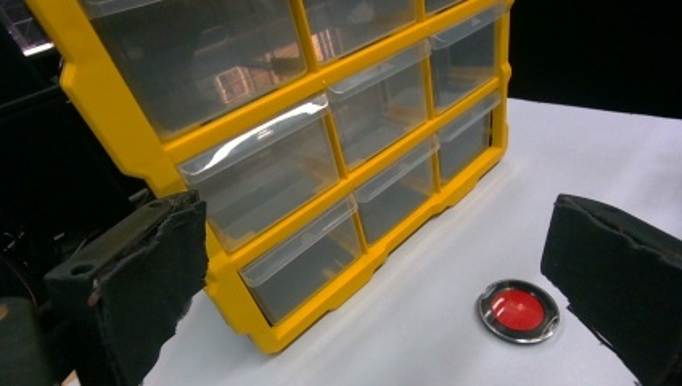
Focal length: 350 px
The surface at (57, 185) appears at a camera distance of 54 inches.
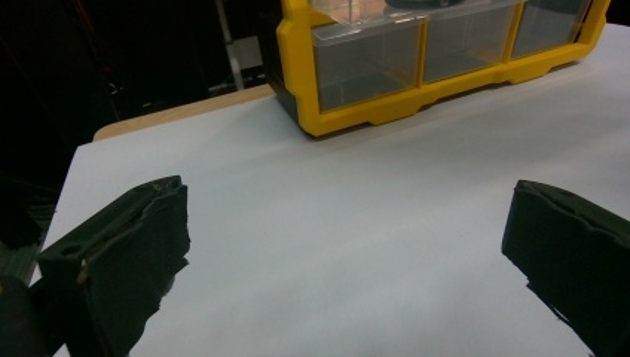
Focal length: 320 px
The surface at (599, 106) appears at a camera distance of 13 inches.
